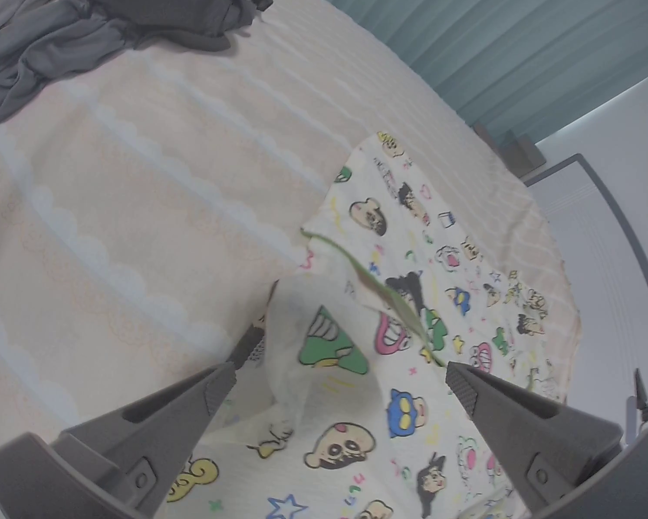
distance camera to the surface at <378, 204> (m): 0.211
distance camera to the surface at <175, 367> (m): 0.102
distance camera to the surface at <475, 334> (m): 0.230
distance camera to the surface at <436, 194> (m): 0.301
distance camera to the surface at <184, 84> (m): 0.160
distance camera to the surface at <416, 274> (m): 0.196
